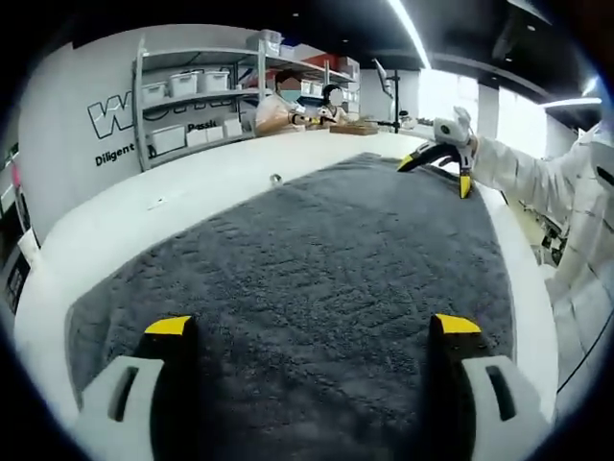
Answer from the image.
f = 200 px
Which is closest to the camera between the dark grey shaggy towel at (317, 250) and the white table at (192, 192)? dark grey shaggy towel
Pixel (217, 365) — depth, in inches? 3.4
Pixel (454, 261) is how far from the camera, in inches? 6.0
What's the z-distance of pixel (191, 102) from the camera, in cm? 171.0
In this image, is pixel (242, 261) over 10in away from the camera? no
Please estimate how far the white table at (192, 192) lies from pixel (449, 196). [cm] 46.4
